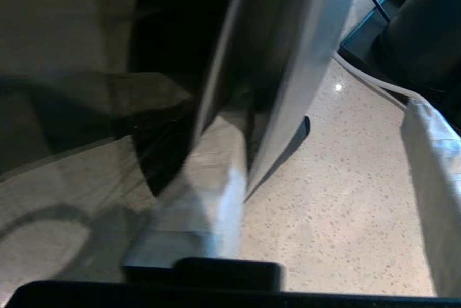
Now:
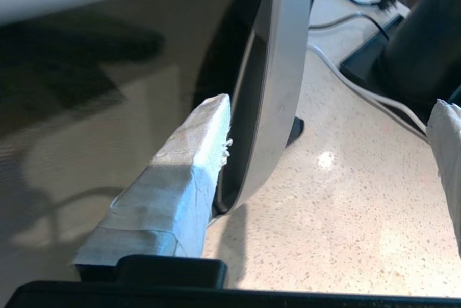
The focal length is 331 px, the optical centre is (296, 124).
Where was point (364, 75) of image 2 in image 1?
[365, 59]
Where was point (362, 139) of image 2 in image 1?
[373, 136]
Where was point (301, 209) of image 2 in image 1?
[319, 233]
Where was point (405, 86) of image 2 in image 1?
[415, 71]
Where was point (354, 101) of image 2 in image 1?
[357, 90]
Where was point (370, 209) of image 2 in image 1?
[397, 224]
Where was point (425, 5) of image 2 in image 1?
out of view
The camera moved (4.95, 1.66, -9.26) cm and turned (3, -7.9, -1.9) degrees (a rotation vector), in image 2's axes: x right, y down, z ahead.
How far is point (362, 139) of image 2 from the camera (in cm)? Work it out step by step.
In image 1: (373, 136)
Lens distortion: small
Without the rotation = (373, 136) rotated by (-3, 7.9, 1.9) degrees = (423, 158)
Parallax in x = 423 - 362 = 61 px
Pixels from centre = 423 - 296 = 127 px
Depth = (focal length × move right - pixels from centre × move ahead) / parallax = (331 × 4.95 - 127 × (-9.26)) / 61 = (1638.45 - (-1176.02)) / 61 = 2814.47 / 61 = 46.1 cm
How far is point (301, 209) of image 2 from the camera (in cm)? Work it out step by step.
In image 1: (319, 233)
Lens distortion: small
Without the rotation = (319, 233) rotated by (-3, 7.9, 1.9) degrees = (362, 256)
Parallax in x = 362 - 301 = 61 px
Pixels from centre = 362 - 296 = 66 px
Depth = (focal length × move right - pixels from centre × move ahead) / parallax = (331 × 4.95 - 66 × (-9.26)) / 61 = (1638.45 - (-611.16)) / 61 = 2249.61 / 61 = 36.9 cm
